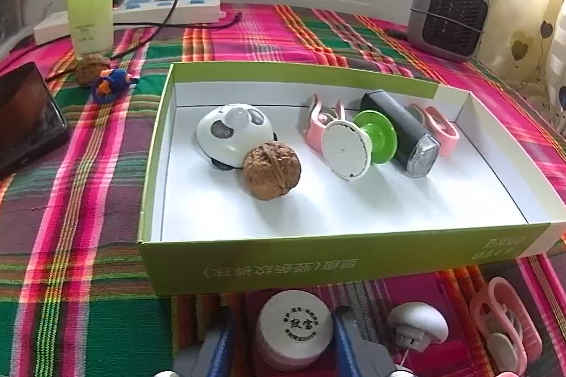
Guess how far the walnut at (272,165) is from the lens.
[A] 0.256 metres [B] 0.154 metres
B
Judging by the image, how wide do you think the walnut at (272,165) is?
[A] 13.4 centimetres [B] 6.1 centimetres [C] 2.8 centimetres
C
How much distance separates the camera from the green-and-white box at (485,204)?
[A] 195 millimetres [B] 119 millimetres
A
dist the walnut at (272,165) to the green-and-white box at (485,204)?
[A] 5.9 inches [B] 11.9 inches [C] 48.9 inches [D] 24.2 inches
A
